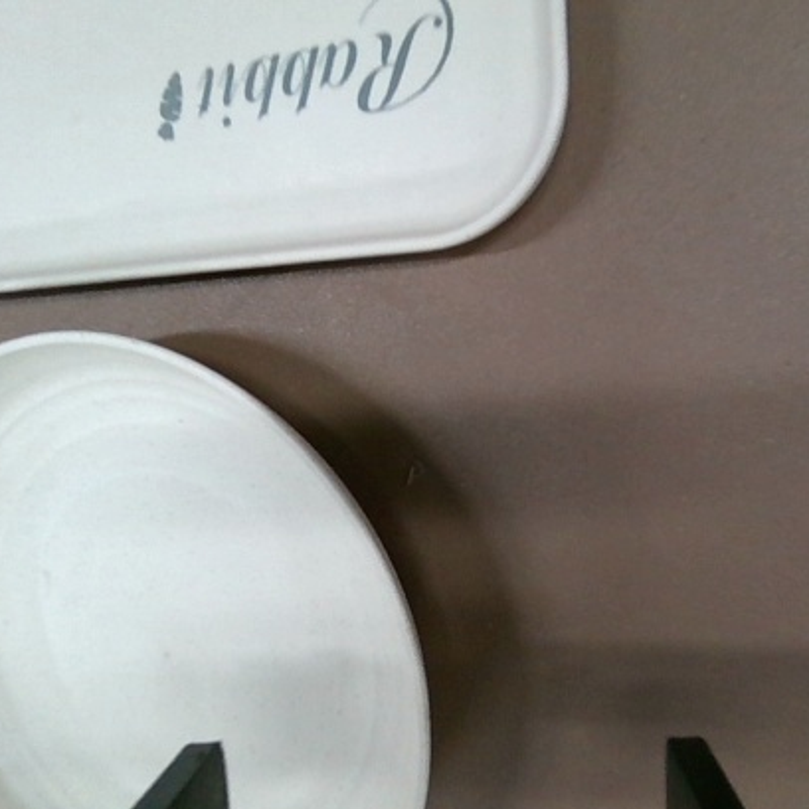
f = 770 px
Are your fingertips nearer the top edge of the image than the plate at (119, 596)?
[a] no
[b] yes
[a]

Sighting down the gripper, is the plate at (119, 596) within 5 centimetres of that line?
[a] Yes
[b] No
[b]

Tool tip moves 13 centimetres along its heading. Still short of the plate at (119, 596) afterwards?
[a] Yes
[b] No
[b]

